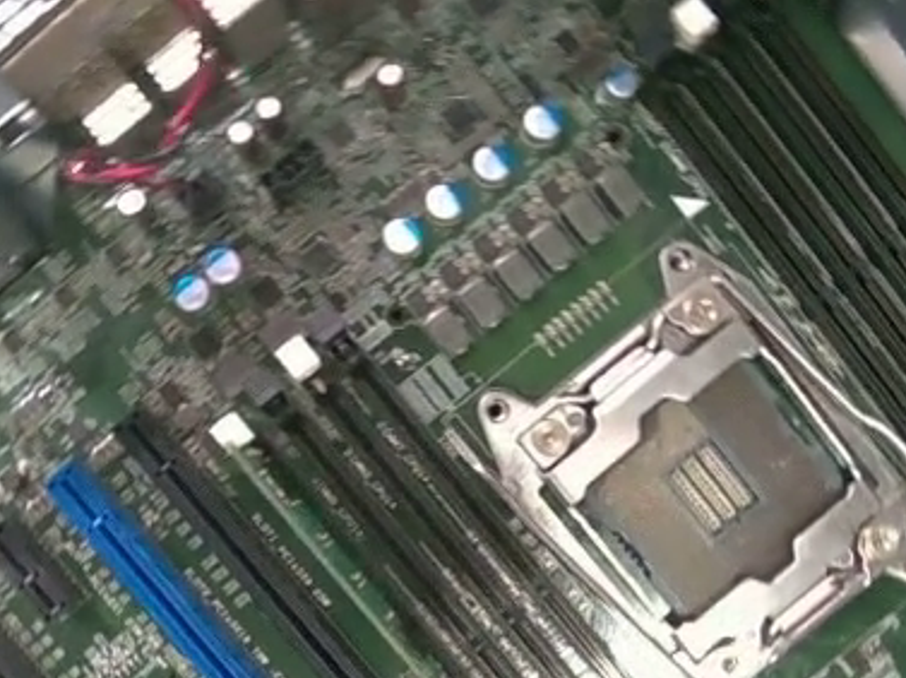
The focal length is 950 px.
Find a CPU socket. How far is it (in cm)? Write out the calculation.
Pixel: (712, 484)
Edges: (594, 589), (823, 372)
Apparent span = √((823 − 594)² + (589 − 372)²) = 315 px
Real span ≈ 7.6 cm
Depth = focal length × real span / apparent span = 950 × 7.6 / 315 = 22.9 cm
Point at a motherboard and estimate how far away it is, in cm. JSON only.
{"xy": [551, 371], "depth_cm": 22.8}
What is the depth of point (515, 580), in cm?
23.0
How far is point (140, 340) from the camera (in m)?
0.22
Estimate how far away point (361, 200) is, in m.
0.22
